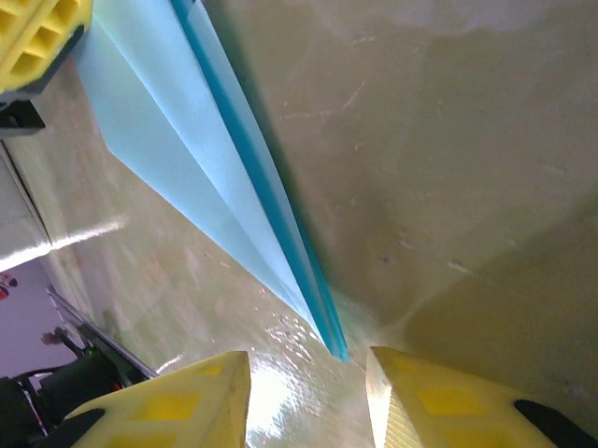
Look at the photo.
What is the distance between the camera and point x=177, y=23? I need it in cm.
9.5
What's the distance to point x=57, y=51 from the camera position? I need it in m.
0.130
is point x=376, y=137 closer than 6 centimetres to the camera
No.
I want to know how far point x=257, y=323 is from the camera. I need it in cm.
13.5
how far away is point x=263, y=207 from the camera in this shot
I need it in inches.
4.0
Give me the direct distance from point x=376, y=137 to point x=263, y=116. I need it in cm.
3.3
